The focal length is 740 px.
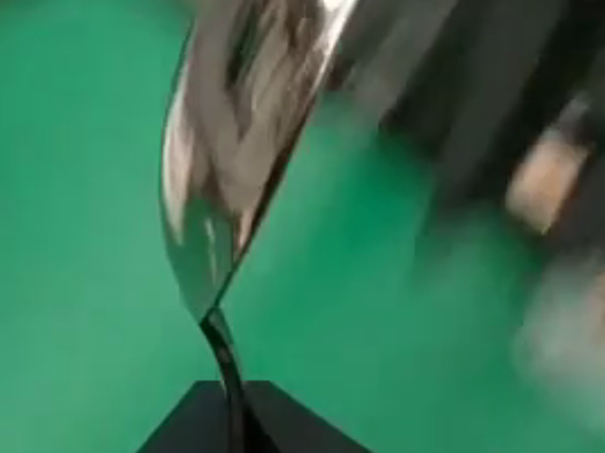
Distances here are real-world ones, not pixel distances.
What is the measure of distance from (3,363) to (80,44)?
0.357 metres

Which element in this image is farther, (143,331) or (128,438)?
(143,331)

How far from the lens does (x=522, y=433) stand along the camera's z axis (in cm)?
60.6

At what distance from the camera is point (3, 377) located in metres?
0.417

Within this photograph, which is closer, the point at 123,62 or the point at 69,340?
the point at 69,340

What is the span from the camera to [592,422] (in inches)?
25.87

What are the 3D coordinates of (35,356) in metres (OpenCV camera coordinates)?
(-0.167, 0.081, 0.437)

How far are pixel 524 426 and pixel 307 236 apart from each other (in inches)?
9.11

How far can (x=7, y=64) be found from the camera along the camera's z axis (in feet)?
1.995

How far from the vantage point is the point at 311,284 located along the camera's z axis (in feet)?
1.989

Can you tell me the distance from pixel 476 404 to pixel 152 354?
270 mm

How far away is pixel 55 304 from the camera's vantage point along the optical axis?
1.542 ft

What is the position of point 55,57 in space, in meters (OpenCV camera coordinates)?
(-0.221, -0.152, 0.643)

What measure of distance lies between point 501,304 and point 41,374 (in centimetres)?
43.8

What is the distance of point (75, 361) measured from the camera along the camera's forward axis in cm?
45.0

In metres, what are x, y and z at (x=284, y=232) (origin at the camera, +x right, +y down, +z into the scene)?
(-0.018, 0.005, 0.633)

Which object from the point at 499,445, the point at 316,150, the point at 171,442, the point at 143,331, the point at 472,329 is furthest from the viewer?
the point at 316,150

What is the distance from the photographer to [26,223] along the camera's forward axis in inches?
19.83

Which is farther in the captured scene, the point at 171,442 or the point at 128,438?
the point at 128,438

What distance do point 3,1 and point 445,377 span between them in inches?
20.25

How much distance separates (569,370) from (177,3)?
531 millimetres

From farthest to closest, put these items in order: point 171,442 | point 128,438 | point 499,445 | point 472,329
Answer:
1. point 472,329
2. point 499,445
3. point 128,438
4. point 171,442

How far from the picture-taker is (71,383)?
0.437m
